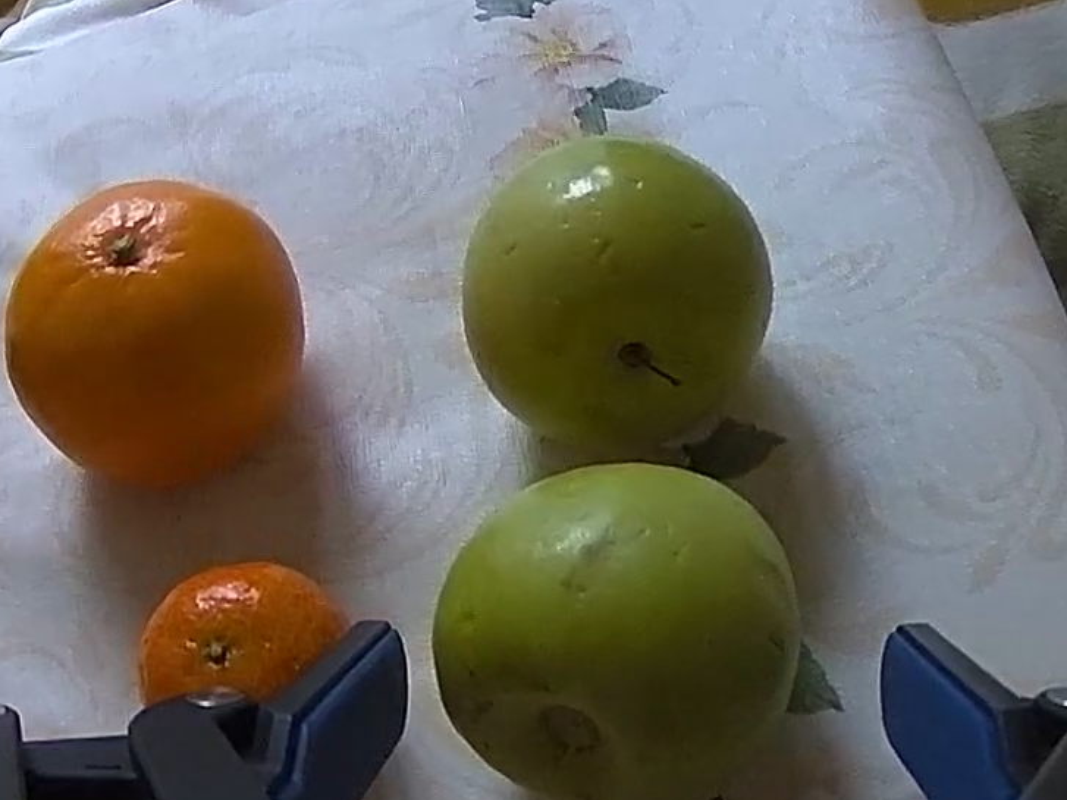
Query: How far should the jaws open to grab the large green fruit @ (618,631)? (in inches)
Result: Roughly 1.9 in.
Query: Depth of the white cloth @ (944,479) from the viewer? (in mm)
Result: Roughly 184 mm.
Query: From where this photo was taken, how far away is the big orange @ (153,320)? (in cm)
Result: Roughly 16.9 cm.
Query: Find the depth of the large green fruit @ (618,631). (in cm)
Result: Roughly 13.6 cm.
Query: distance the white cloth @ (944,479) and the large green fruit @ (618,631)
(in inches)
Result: Roughly 3.0 in.
